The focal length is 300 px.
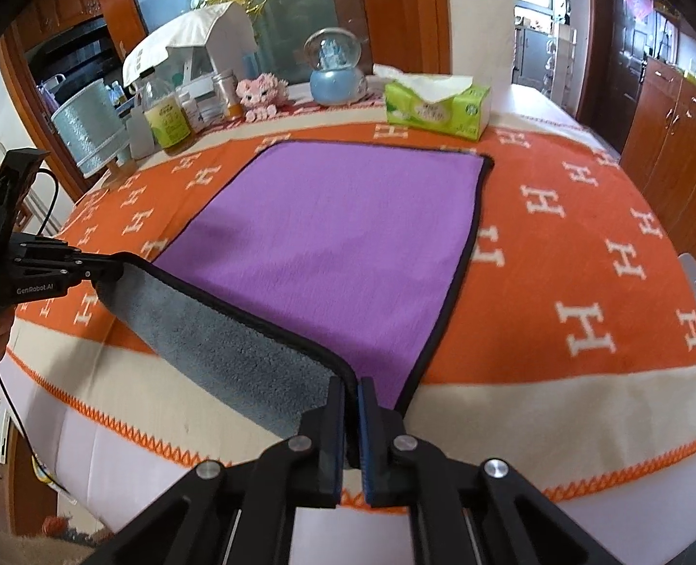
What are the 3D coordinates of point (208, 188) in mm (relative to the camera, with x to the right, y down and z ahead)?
(-185, -129, 351)

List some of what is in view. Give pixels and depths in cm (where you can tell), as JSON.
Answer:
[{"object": "blue snow globe", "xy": [337, 70], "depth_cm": 40.9}, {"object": "pink toy", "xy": [262, 94], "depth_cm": 46.4}, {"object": "metal bucket", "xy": [88, 126]}, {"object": "green tissue box", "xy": [438, 106], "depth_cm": 31.5}]

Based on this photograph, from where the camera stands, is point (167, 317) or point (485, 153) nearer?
point (167, 317)

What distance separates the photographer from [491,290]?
0.657 ft

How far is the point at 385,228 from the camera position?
243 millimetres

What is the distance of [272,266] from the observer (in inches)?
9.41

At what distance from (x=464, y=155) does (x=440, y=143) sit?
6.2 centimetres

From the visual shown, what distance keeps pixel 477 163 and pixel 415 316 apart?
0.194m

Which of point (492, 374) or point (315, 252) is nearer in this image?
point (492, 374)

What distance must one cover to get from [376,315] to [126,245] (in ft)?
1.155

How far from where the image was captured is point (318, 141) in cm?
36.5

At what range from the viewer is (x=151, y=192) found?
0.397 meters

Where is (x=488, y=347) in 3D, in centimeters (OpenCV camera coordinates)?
(9.2, 4.1, 17.5)

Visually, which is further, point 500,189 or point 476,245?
point 500,189

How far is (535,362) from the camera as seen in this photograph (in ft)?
0.533

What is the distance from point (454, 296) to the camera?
19.7 cm

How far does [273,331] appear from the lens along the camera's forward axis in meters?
0.145

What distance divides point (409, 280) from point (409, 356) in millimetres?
58
